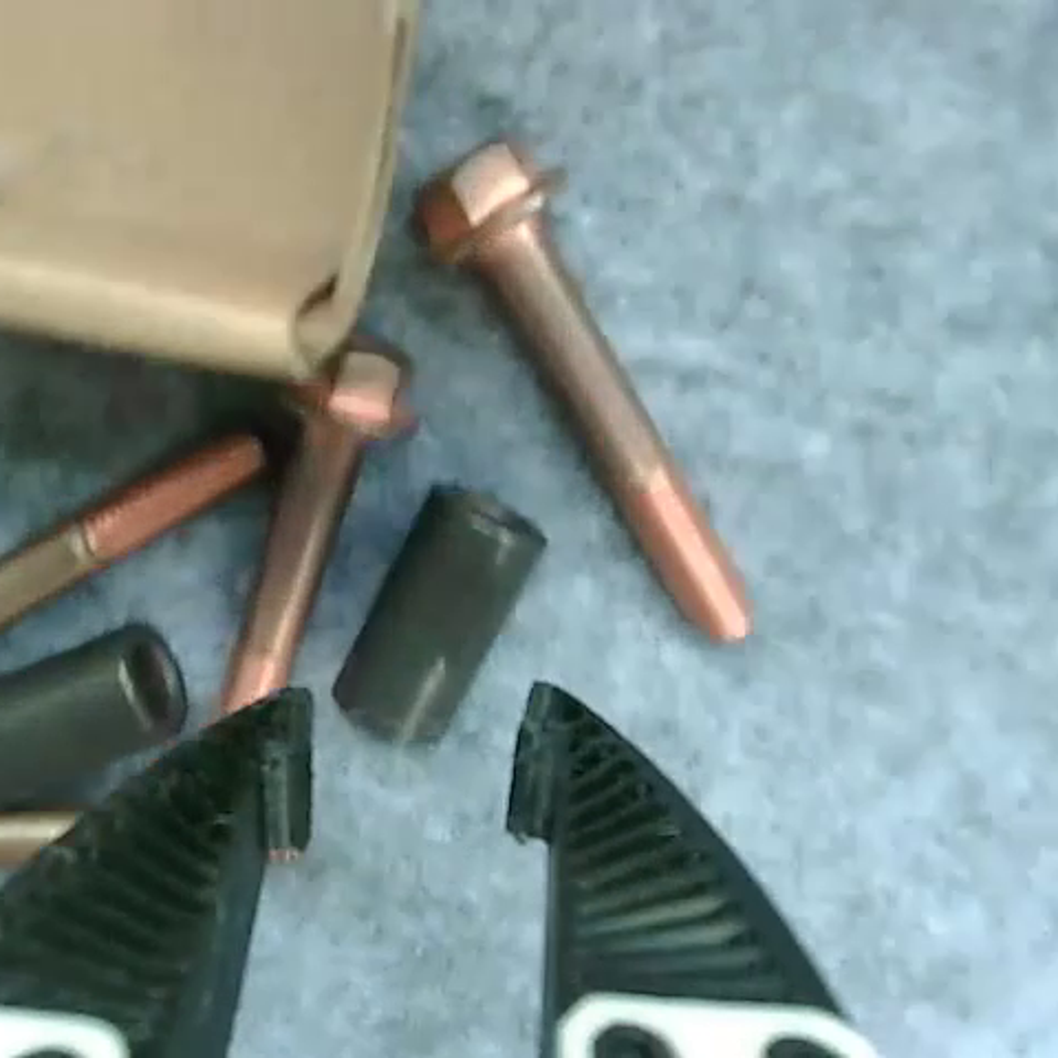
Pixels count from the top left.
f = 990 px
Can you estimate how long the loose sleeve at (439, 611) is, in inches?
1.5in, roughly.

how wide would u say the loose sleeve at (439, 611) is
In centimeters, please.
Probably around 1.7cm.

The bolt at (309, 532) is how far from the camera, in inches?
5.3in or so.

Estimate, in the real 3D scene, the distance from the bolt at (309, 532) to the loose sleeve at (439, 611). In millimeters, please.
Best guess: 21mm.

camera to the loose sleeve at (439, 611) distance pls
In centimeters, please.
I'd say 13.7cm.

